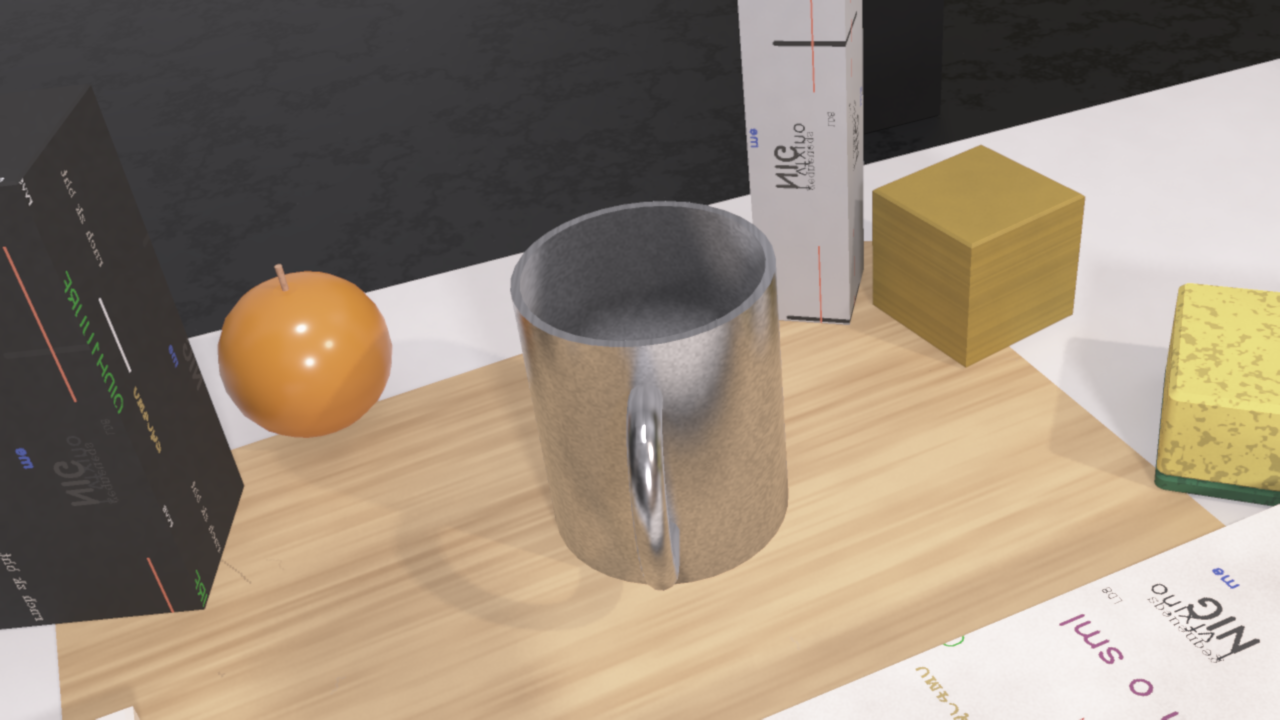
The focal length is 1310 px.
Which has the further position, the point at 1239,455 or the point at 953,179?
the point at 953,179

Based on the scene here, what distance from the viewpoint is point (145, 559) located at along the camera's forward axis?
423 mm

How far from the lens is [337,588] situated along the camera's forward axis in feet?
1.445

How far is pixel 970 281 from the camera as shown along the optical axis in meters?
0.475

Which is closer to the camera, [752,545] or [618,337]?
[752,545]

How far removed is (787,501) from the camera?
1.467 feet

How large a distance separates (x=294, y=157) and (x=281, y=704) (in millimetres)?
1860

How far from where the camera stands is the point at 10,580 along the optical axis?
1.401 feet

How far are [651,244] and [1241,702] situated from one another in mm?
223

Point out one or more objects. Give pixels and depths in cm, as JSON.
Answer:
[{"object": "mug", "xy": [654, 380], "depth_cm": 37.6}]

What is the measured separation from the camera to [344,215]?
6.469ft

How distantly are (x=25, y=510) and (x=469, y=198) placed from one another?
159.1 cm

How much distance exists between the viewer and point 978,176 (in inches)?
19.86

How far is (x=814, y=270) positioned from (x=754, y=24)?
4.09 inches

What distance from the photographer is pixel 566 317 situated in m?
0.442

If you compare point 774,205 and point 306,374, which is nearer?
point 306,374

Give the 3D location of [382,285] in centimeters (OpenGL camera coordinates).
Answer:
(-35.4, 10.2, -179.8)

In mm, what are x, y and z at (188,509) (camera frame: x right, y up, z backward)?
(-149, -49, -433)
